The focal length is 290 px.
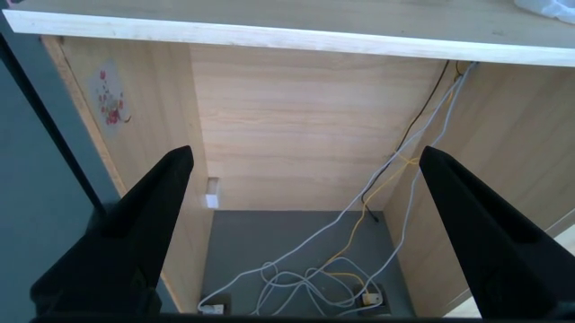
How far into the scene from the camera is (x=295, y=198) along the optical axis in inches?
47.22

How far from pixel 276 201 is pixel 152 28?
979 millimetres

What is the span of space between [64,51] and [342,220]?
109.0 cm

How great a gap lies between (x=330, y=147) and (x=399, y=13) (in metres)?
0.717

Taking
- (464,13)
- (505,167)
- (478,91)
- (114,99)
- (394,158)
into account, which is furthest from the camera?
(394,158)

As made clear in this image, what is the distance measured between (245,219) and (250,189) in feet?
0.461

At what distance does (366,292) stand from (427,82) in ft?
2.359

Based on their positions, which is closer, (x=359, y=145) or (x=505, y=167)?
(x=505, y=167)

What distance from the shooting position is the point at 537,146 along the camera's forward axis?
615 millimetres

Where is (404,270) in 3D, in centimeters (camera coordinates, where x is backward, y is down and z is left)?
(-111.3, 37.0, -43.0)

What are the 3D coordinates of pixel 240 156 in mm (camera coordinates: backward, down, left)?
(-1018, -43, 158)

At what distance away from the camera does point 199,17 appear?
0.262m

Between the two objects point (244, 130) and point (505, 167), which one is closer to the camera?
point (505, 167)

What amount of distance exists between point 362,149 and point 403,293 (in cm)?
53.7

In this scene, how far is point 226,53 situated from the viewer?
762mm

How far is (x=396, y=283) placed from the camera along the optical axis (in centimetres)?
110.0

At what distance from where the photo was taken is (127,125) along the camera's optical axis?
421mm

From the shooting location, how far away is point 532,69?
2.066ft

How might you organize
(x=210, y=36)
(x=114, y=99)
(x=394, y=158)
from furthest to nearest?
(x=394, y=158)
(x=114, y=99)
(x=210, y=36)

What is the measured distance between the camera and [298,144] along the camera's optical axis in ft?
3.285

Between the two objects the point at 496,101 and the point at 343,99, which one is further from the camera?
the point at 343,99

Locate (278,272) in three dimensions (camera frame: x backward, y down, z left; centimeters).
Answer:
(-108.5, 36.8, 3.0)

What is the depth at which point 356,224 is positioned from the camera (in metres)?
1.224
